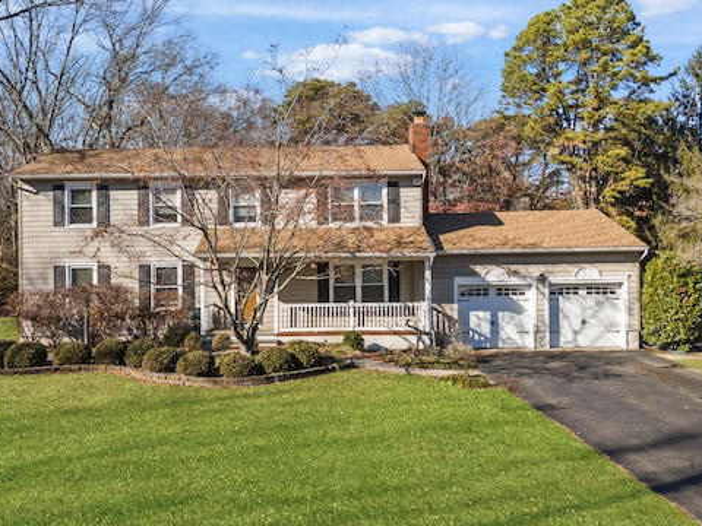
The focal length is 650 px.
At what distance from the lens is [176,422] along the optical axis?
1027cm

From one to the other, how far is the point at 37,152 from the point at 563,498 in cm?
3536

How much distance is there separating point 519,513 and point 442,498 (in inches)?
32.0

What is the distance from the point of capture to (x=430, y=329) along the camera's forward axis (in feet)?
60.7

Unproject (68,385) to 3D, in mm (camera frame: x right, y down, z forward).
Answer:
(-6050, 2611, 13545)

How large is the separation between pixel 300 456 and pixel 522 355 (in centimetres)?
1108

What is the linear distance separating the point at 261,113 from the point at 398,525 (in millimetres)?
12370

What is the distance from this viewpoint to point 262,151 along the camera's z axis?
17.7m

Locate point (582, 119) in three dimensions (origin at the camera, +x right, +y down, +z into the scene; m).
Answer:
(11.49, -7.16, 32.84)

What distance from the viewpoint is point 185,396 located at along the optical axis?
12.4 meters

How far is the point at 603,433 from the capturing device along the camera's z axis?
1003 centimetres

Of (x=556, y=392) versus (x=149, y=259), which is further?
(x=149, y=259)

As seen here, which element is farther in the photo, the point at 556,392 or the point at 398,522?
the point at 556,392

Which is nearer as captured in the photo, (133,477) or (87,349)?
(133,477)

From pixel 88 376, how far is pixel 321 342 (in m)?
6.33

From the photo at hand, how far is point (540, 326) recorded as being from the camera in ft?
63.9

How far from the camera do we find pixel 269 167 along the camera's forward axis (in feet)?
58.4

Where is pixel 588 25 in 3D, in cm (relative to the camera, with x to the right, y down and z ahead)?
(1158, -1161, 3229)

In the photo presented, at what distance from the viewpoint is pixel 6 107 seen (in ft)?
113

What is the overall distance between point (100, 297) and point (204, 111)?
6.48m

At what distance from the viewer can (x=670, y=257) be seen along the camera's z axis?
19.1m

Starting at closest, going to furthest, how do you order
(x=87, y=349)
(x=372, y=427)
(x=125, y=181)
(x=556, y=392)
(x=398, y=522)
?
(x=398, y=522) → (x=372, y=427) → (x=556, y=392) → (x=87, y=349) → (x=125, y=181)

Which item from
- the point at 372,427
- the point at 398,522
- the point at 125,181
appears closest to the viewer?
the point at 398,522
